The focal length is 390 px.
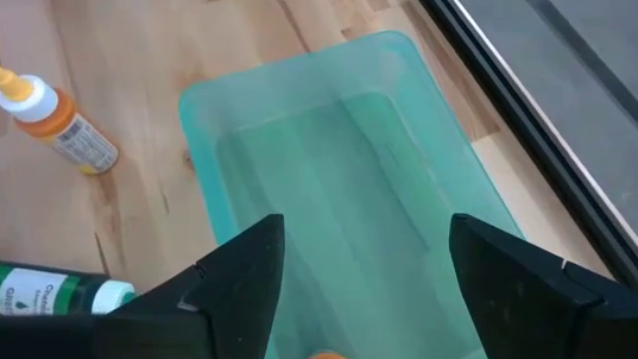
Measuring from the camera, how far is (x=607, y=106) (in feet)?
4.480

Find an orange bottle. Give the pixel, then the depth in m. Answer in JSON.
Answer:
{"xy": [49, 120], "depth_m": 0.257}

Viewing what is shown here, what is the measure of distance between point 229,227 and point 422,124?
0.622ft

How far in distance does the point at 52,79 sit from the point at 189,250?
210 mm

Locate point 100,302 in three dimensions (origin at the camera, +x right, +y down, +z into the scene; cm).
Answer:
(-14.2, 8.0, 26.0)

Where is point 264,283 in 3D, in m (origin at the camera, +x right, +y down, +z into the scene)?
(-0.011, 0.022, 0.083)

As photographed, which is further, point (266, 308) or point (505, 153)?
point (505, 153)

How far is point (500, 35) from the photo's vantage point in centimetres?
149.4

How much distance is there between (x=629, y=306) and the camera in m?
0.058

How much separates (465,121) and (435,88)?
42 mm

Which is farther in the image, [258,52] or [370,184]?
[258,52]

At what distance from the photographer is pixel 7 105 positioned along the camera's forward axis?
0.794 feet

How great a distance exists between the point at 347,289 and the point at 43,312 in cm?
20.1

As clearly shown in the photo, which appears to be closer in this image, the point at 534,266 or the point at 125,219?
the point at 534,266

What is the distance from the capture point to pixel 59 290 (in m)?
0.259

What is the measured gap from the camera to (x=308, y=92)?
13.62 inches

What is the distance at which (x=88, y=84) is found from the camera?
357 millimetres

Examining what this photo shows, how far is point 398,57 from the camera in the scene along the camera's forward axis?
31.7cm
